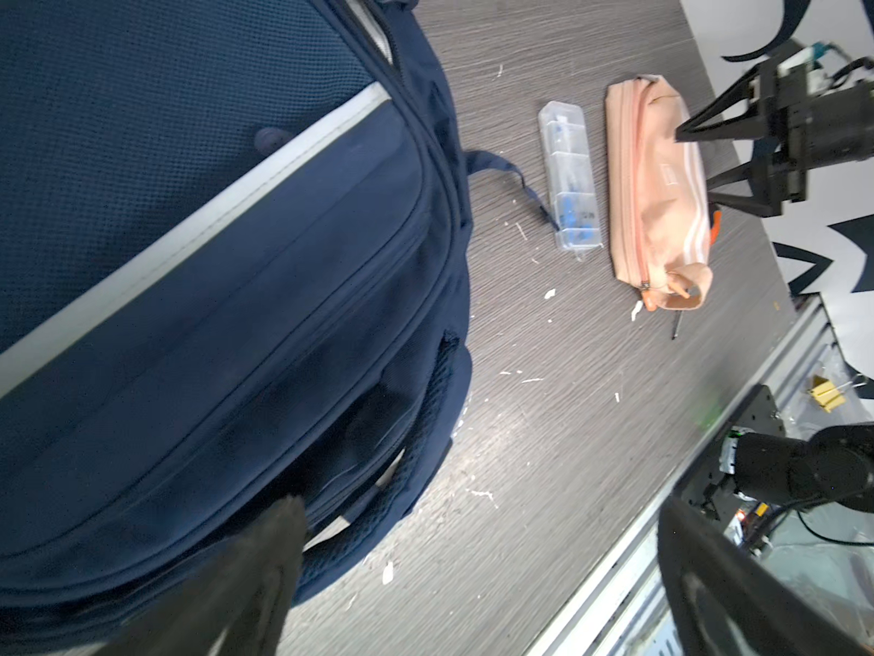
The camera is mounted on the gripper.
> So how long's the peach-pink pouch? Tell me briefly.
Maybe 9 in.
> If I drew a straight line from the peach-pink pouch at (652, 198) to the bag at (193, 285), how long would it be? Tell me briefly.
Somewhere around 15 in.
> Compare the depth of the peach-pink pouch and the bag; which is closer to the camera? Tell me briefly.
Pretty sure it's the bag.
